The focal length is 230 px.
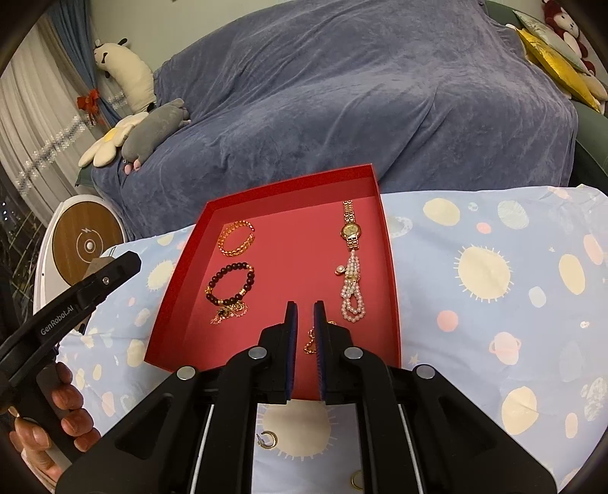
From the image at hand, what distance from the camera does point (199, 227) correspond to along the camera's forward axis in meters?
0.30

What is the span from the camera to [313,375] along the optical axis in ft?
0.59

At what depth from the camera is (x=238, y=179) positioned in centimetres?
77.0

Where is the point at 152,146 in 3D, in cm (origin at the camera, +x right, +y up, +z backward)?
(-73.9, 49.0, -89.2)

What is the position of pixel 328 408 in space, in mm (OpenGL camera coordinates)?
(20, -133, -159)

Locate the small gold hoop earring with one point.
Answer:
(267, 440)

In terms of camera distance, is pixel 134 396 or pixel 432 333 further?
pixel 134 396

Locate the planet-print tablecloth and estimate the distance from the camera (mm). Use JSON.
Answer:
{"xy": [494, 266], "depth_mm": 181}

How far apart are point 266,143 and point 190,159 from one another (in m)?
0.31

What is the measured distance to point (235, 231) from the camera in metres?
0.33

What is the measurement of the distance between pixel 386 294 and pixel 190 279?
0.23m

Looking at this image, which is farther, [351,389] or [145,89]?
[145,89]

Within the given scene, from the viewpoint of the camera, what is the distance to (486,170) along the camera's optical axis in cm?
53.5

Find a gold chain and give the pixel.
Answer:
(310,342)

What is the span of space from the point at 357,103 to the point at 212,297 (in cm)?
61.6

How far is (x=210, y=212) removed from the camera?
32.7 centimetres

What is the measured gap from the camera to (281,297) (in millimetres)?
242

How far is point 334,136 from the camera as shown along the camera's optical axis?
62.0 centimetres

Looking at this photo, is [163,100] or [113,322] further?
[163,100]

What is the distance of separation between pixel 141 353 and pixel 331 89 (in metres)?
0.83
